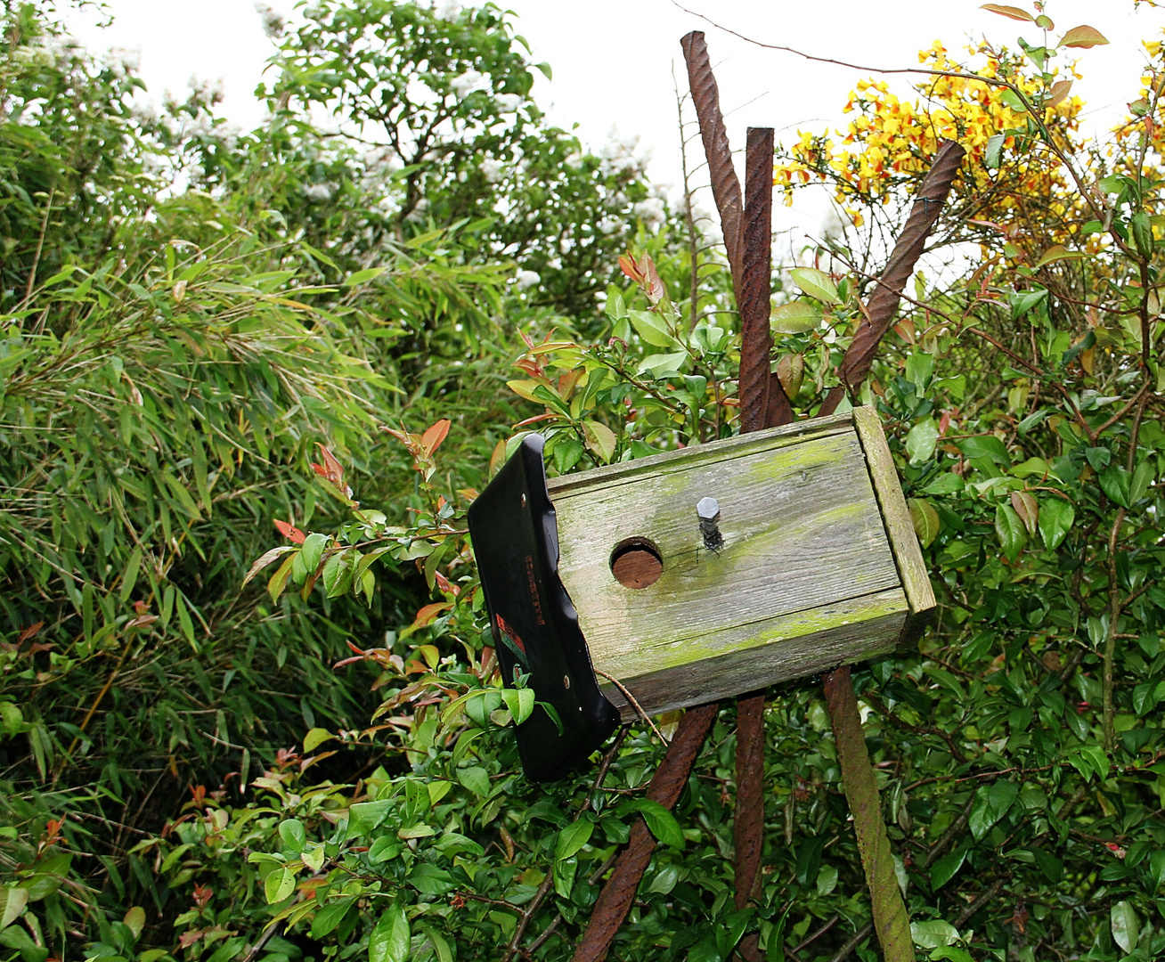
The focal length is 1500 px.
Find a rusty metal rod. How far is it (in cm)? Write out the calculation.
Pixel: (897, 273)
Opposite edges: (832, 412), (956, 144)
Apparent size = sqrt((956 - 832)**2 + (412 - 144)**2) = 295 px
True size ~ 20.8 cm
Distance from the camera = focal length * true size / apparent size = 1500 * 20.8 / 295 = 105.8 cm
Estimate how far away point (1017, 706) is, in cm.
120.9
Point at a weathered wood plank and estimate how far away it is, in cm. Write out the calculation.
Pixel: (759, 558)
Opposite edges: (570, 593), (877, 509)
Apparent size = sqrt((877 - 570)**2 + (593 - 509)**2) = 318 px
True size ~ 21.0 cm
Distance from the camera = focal length * true size / apparent size = 1500 * 21.0 / 318 = 99.1 cm
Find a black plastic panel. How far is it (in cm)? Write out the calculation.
Pixel: (537, 616)
Opposite edges: (507, 462), (570, 770)
Apparent size = sqrt((570 - 507)**2 + (770 - 462)**2) = 314 px
True size ~ 20.2 cm
Distance from the camera = focal length * true size / apparent size = 1500 * 20.2 / 314 = 96.5 cm
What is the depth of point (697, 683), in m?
0.975
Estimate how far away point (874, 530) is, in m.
0.984
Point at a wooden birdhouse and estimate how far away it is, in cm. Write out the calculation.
Pixel: (693, 575)
Opposite edges: (494, 628), (907, 519)
Apparent size = sqrt((907 - 494)**2 + (628 - 519)**2) = 427 px
True size ~ 28.0 cm
Distance from the camera = focal length * true size / apparent size = 1500 * 28.0 / 427 = 98.4 cm
